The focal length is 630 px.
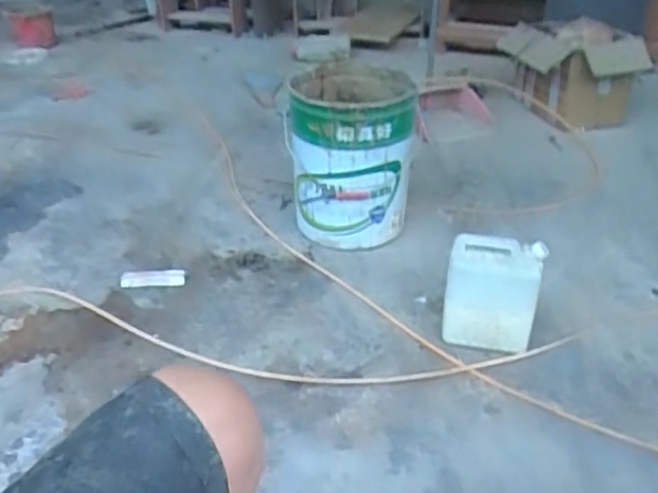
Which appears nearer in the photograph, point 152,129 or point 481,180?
point 481,180

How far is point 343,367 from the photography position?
3.766 feet

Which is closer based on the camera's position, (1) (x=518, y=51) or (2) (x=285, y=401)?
(2) (x=285, y=401)

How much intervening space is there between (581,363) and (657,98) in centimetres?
105.1

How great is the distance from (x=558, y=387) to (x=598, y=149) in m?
1.016

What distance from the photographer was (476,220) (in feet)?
4.975

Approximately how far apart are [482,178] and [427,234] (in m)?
0.295

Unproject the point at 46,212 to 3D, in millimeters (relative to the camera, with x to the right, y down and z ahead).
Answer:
(-735, -90, 1639)

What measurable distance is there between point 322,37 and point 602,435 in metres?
1.836

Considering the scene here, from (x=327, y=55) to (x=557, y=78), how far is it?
0.962m

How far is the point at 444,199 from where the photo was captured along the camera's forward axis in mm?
1571

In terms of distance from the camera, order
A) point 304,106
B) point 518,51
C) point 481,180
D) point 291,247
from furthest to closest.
point 518,51
point 481,180
point 291,247
point 304,106

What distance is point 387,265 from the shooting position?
1387 mm

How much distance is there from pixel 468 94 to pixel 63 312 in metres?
1.326

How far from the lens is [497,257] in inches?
42.17

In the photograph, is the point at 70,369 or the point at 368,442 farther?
the point at 70,369

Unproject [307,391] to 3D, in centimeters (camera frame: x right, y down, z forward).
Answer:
(-3.7, 25.2, 109.2)

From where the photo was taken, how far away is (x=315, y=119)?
130.2 cm

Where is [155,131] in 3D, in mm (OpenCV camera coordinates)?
(-548, -362, 1989)

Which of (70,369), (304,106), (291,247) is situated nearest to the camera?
(70,369)

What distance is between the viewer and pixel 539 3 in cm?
216.6

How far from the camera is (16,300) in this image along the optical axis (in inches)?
50.81

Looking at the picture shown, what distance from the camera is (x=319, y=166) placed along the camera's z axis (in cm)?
134.1
